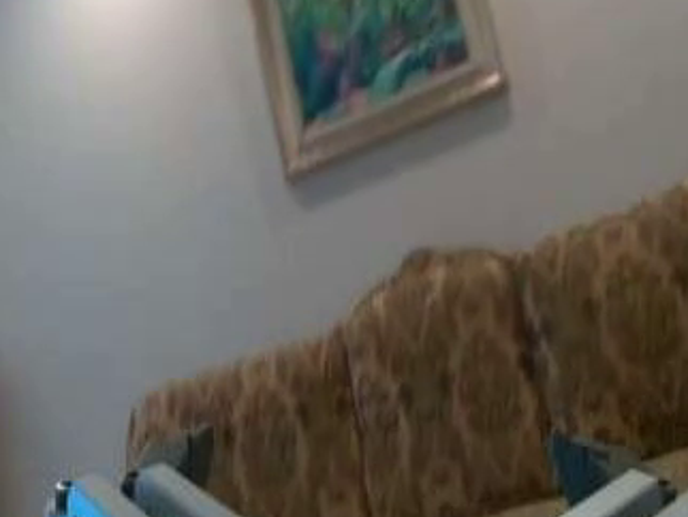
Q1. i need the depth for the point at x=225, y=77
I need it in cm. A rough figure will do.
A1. 247

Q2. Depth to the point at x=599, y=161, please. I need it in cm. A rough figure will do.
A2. 222

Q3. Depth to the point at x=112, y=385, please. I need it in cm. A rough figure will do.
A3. 250

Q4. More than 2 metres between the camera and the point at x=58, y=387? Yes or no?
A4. Yes.

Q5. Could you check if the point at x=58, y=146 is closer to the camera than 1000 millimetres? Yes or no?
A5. No.

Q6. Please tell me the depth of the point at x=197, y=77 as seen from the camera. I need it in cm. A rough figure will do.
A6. 249

